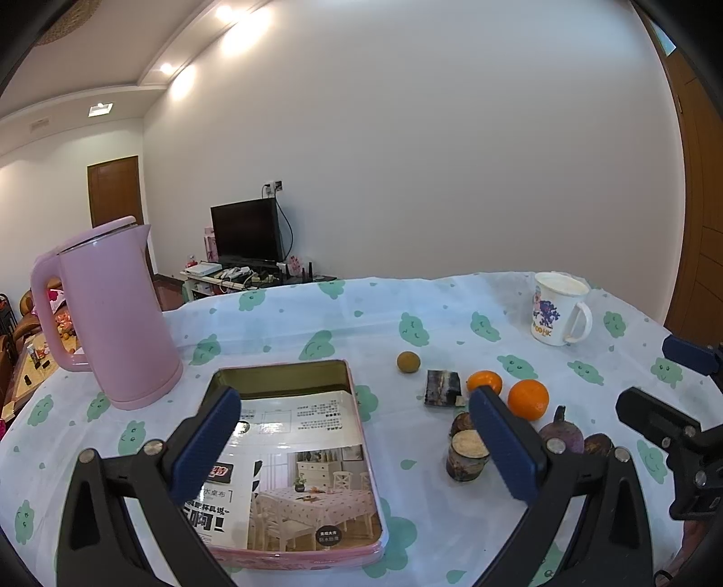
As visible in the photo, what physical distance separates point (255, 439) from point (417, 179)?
134.6 cm

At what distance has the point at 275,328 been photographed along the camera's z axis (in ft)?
1.33

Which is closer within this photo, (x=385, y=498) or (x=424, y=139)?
(x=385, y=498)

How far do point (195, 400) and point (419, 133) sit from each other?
1409 millimetres

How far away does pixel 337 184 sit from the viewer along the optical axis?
1.49m

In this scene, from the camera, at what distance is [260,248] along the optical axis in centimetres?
179.8

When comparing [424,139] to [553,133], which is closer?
[553,133]

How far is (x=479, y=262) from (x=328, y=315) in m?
1.09

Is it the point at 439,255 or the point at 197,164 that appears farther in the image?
the point at 197,164

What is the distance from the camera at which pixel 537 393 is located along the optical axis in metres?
0.23

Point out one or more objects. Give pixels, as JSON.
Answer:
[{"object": "pink tin tray", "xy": [361, 456]}]

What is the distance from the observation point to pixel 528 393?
0.23 meters

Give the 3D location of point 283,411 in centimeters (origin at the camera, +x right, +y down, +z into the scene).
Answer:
(-7.6, 11.0, 27.5)

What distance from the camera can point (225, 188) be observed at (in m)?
1.97

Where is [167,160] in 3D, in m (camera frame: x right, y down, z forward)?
(-2.185, -1.739, 2.330)

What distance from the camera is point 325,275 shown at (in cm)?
176.1

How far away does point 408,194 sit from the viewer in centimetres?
131.0

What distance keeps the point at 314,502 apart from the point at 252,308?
1.015 ft
